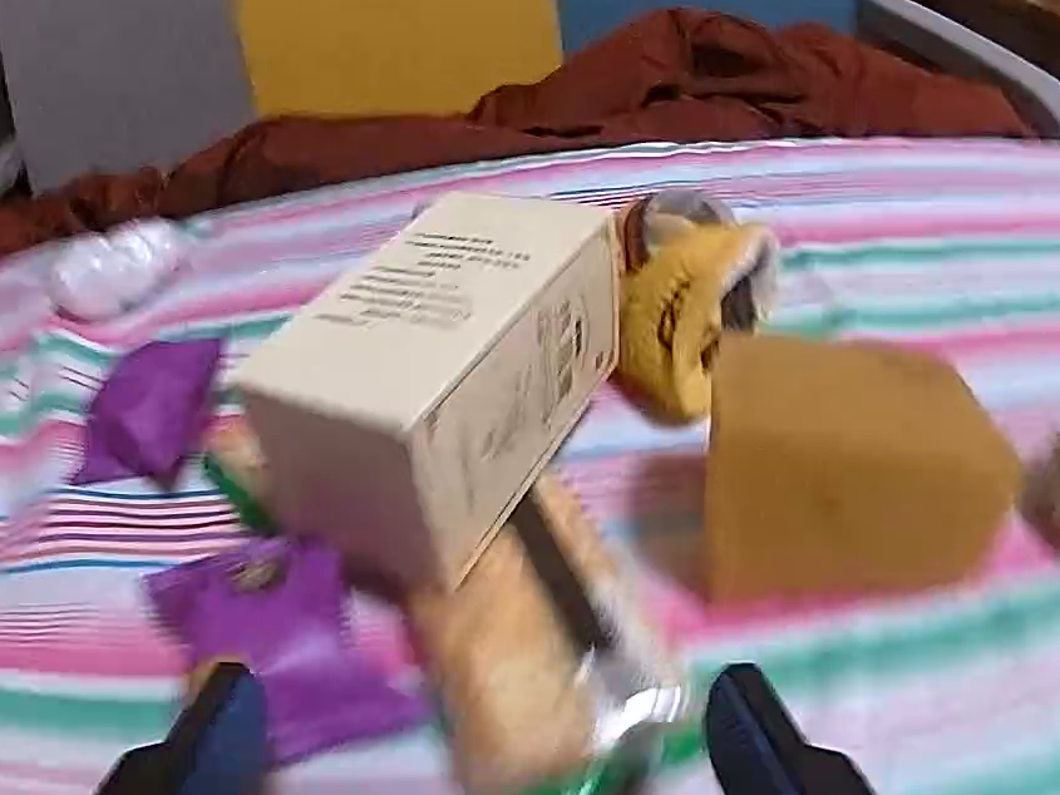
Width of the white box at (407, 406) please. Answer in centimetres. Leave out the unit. 6.8
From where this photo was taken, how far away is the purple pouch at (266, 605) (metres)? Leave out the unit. 0.164
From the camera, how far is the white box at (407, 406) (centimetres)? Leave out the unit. 14.2
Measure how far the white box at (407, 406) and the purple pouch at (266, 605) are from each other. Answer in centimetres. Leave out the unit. 5.8
